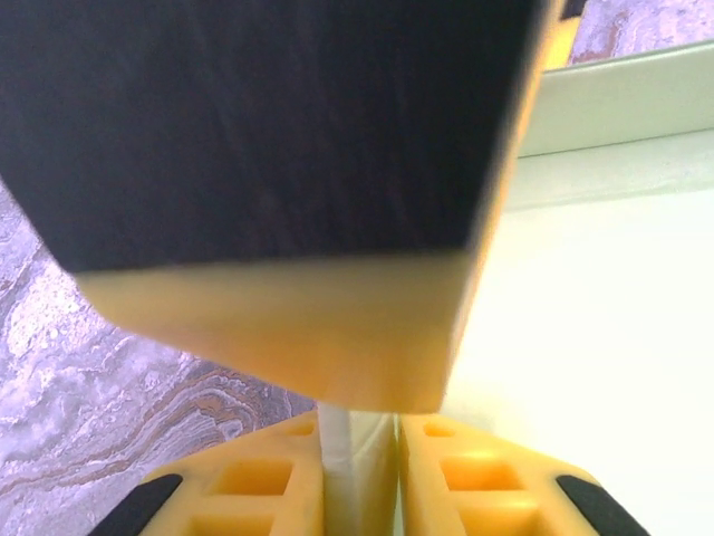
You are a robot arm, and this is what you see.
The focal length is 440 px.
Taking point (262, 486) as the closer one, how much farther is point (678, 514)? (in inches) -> 0.8 inches
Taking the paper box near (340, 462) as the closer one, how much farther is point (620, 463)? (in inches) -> 1.3 inches
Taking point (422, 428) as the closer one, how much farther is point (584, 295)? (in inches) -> 1.3 inches
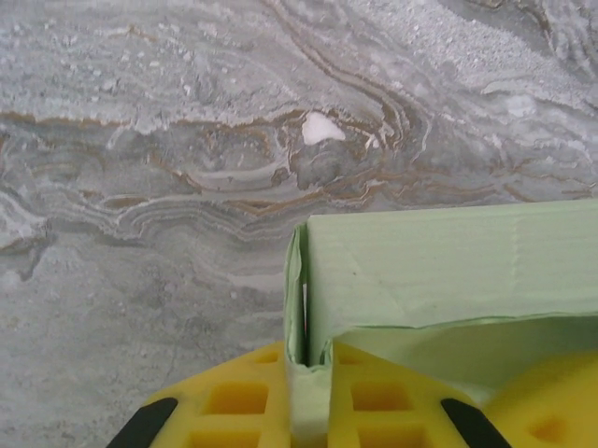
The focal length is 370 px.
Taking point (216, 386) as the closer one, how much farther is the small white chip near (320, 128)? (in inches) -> 4.4 inches
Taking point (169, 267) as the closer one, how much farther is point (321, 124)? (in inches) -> 1.5 inches
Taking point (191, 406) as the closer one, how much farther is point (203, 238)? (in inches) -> 3.5 inches
